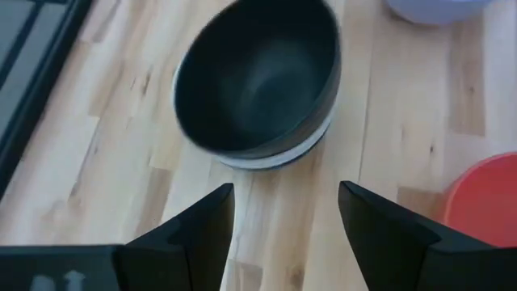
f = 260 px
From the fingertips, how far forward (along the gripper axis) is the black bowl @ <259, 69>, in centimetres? 18.4 centimetres
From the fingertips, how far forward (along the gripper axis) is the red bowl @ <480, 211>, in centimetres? 13.0 centimetres
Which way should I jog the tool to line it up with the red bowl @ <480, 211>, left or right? right
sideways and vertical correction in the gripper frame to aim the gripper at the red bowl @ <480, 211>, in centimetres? 21.2 centimetres right and 9.5 centimetres down
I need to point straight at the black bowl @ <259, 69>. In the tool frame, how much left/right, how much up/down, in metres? 0.012 metres left and 0.039 metres up
